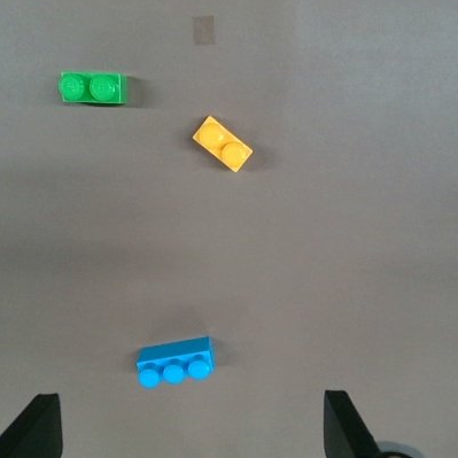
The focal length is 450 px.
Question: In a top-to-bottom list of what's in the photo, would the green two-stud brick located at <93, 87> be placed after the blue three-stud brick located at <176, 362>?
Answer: no

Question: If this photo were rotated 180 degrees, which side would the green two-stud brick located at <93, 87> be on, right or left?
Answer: right

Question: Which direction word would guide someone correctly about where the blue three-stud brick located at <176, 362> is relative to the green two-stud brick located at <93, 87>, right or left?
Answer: right

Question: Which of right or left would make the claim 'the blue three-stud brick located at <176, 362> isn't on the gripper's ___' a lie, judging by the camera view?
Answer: left

